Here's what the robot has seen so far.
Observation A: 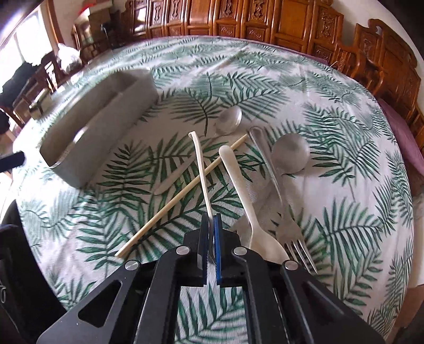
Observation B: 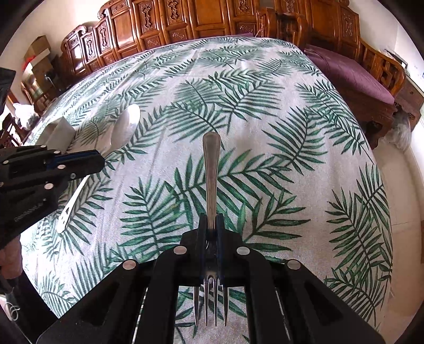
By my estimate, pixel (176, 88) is 253 mm from the camera.
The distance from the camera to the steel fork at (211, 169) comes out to 141 mm.
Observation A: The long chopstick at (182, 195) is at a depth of 153 mm.
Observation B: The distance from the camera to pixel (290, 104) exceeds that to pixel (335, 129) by 30 mm.
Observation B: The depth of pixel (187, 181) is 160 mm.
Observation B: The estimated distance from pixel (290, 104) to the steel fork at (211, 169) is 161 mm.
